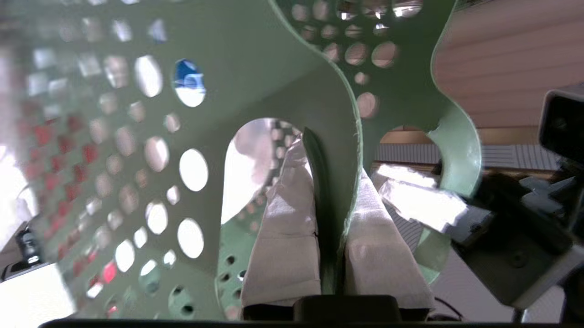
Estimate the true distance between the spot at pixel (x=23, y=278) and the spot at pixel (x=47, y=304). Answer in metres.

0.054

I want to know how far the spot at pixel (x=23, y=278) is from the camera. Answer in metres.

0.418

Check whether the distance from the camera to the spot at pixel (x=47, y=304) is below 0.27 m. (Y/N)

N

